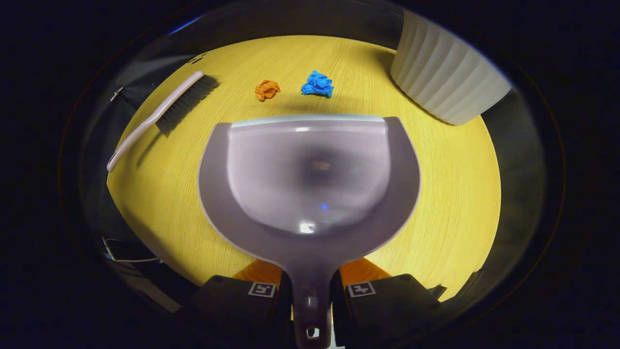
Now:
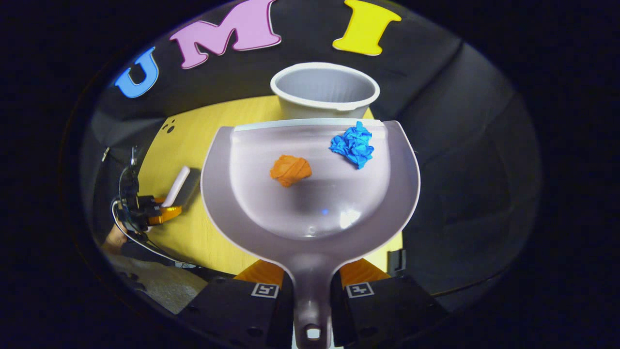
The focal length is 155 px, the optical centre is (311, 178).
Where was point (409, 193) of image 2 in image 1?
moved
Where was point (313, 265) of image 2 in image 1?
moved
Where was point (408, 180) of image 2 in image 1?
moved
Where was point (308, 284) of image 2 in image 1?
on the gripper
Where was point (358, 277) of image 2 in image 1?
on the gripper
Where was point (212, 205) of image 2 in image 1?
moved
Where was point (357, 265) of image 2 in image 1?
on the gripper
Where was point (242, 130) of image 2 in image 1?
moved
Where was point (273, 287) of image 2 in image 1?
on the gripper
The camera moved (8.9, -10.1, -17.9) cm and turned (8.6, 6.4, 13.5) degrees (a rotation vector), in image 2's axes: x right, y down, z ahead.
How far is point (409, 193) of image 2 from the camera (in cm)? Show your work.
Match in image 1: it moved, so can't triangulate
Depth ≈ 12.8 cm
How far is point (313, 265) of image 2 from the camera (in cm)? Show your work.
Match in image 1: it moved, so can't triangulate
Depth ≈ 10.0 cm
